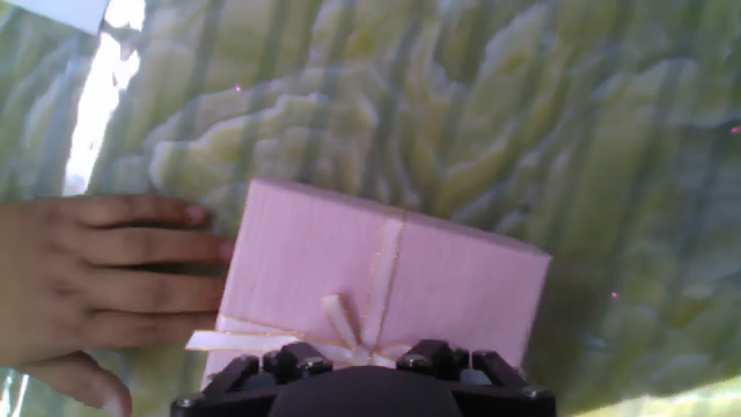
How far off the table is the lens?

33.2 centimeters.

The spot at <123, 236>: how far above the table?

5.0 centimeters.

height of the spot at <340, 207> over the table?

8.0 centimeters.

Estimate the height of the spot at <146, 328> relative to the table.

5.2 centimeters.

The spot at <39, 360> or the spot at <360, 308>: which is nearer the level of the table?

The spot at <39, 360>.

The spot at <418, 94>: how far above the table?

0.0 centimeters.

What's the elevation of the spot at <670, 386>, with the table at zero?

0.0 centimeters.

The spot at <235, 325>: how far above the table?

8.3 centimeters.

